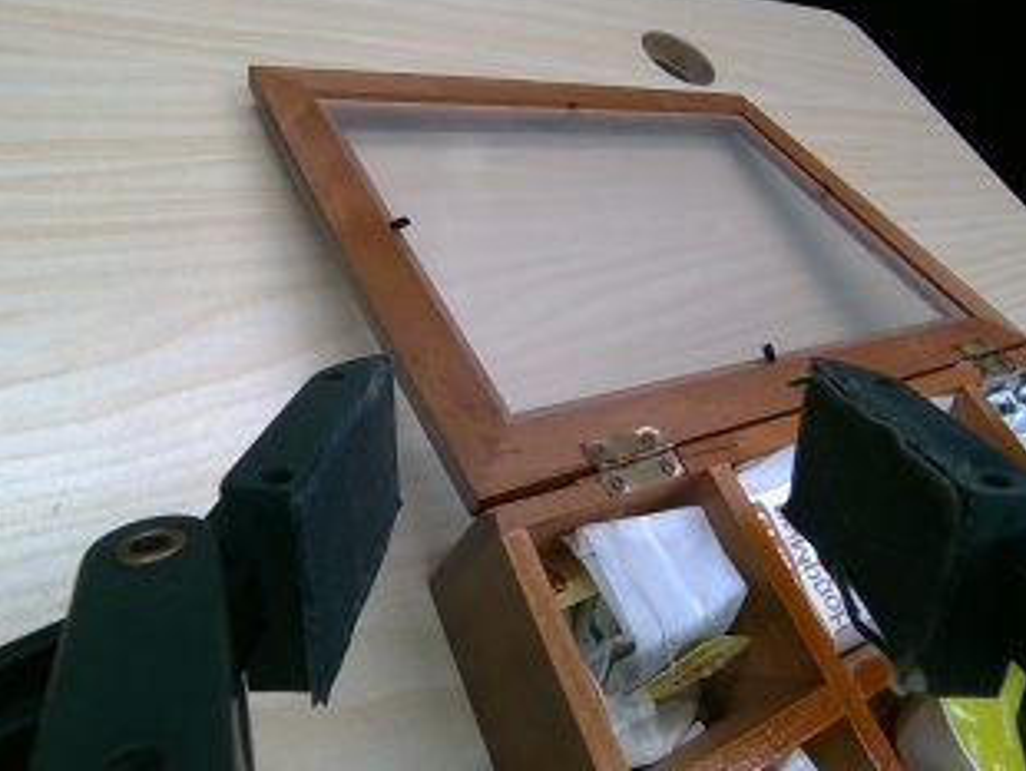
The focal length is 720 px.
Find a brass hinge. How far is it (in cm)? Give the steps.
Pixel: (633, 461)
Endpoints: (625, 436), (643, 486)
Apparent span = √((643 − 625)² + (486 − 436)²) = 53 px
True span ≈ 1.4 cm
Depth = focal length × true span / apparent span = 720 × 1.4 / 53 = 19.0 cm
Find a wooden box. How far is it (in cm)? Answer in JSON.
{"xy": [613, 256], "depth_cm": 29.8}
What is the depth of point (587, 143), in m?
0.336
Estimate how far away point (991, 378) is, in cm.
26.3
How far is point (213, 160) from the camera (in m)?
0.244
